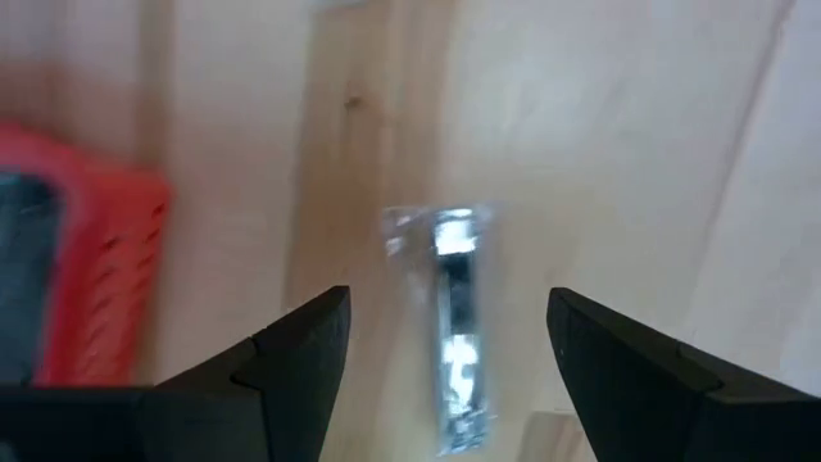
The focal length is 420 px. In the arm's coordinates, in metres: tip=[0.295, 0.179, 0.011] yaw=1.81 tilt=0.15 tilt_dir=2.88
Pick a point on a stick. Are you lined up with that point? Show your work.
Stick: at (457, 326)
Where the gripper would land: (439, 275)
Gap right in the picture ~ 0.007 m
Gap up in the picture ~ -0.018 m
Picture right, in the arm's axes = (cos(yaw), sin(yaw)) = (cos(1.81), sin(1.81)) = (-0.237, 0.972)
Picture up, in the arm's axes = (-sin(yaw), cos(yaw)) = (-0.972, -0.237)
Move = gap right * picture right + gap up * picture up = 0.007 * (-0.237, 0.972) + (-0.018) * (-0.972, -0.237) = (0.016, 0.011) m
New position = tip + move = (0.295, 0.179) + (0.016, 0.011) = (0.311, 0.190) m
Distance to move = sqrt(0.016**2 + 0.011**2) = 0.019 m
Lined up (within 0.02 m)? 0.019 < 0.02, so yes
